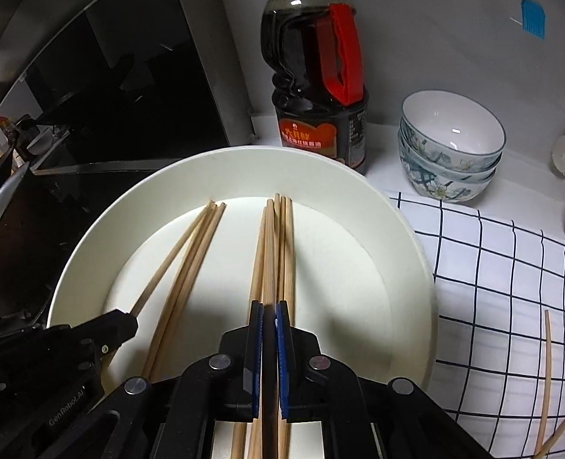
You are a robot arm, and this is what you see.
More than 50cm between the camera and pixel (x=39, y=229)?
no

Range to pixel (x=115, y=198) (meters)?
Close to 0.372m.

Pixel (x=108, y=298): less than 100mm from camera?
no

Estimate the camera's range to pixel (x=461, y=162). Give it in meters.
0.193m.

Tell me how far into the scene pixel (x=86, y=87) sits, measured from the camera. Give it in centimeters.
29.4cm from the camera.

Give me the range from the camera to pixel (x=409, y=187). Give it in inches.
Looks like 11.1in.

